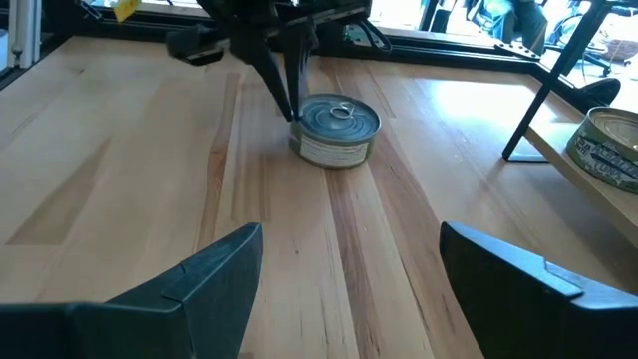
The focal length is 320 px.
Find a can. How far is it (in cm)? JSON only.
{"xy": [335, 129], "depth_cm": 29.7}
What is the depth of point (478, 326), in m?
0.085
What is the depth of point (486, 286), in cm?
8.0
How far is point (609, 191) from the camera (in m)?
0.254
